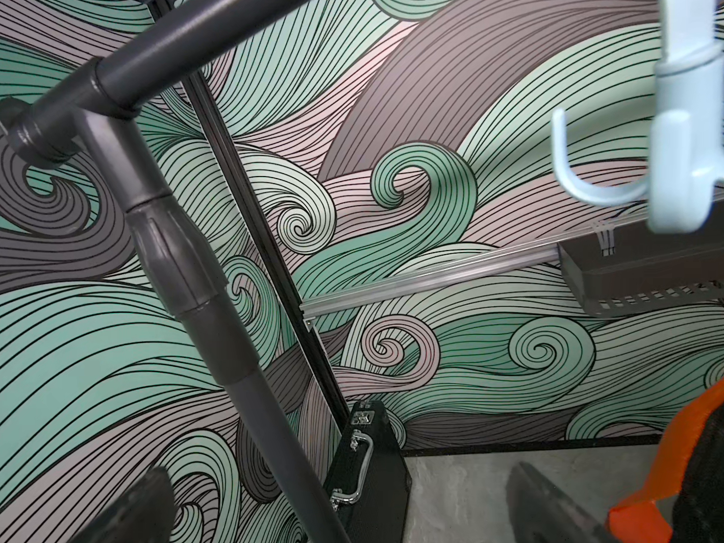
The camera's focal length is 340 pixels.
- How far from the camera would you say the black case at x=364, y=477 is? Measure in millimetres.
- 508 millimetres
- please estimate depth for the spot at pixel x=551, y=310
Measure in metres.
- 0.638 metres
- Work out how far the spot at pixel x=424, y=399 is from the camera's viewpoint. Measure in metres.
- 0.764 metres
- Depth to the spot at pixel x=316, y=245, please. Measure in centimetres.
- 67.8 centimetres
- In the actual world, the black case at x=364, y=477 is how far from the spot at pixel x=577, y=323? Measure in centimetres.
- 44.7 centimetres
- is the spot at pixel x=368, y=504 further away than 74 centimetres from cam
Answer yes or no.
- no
